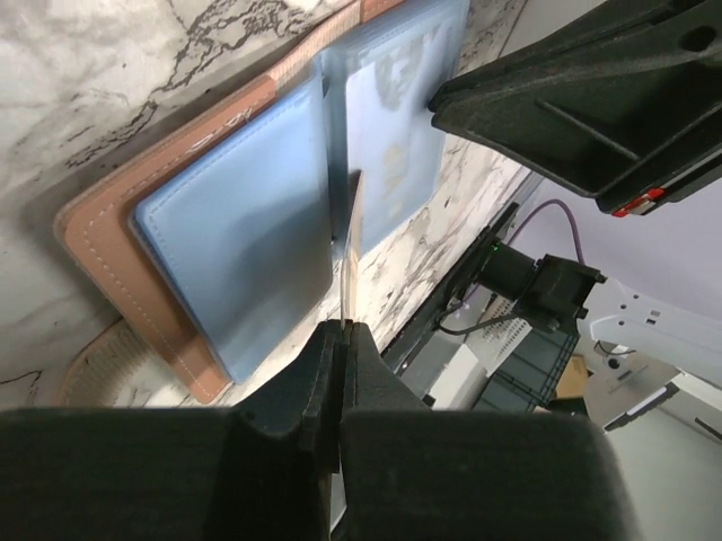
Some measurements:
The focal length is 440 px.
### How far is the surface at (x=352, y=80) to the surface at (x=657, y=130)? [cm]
I get 11.6 cm.

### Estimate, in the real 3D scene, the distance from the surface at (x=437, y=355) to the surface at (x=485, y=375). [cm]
205.1 cm or so.

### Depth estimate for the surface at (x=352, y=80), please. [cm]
Depth: 12.5 cm.

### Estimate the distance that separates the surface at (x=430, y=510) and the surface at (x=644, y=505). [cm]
Looks like 345.2 cm.

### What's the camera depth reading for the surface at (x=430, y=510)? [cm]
Close to 2.9 cm.

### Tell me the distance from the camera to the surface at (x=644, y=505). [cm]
It's about 268.2 cm away.

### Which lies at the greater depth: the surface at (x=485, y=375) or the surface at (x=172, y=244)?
The surface at (x=485, y=375) is deeper.

